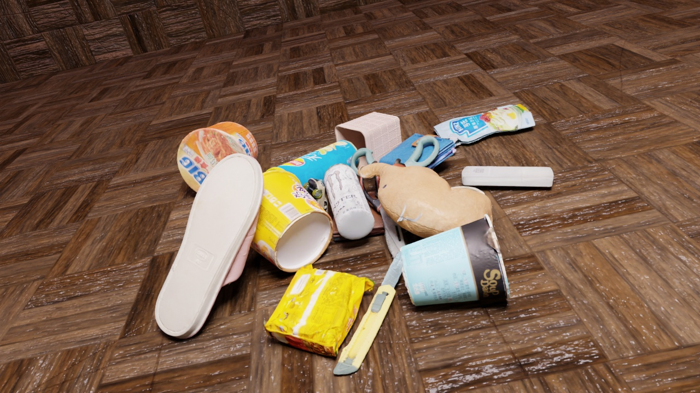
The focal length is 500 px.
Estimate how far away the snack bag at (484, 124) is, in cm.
105.5
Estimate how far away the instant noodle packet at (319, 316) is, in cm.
66.1
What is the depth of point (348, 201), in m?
0.79
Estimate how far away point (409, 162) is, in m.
0.90
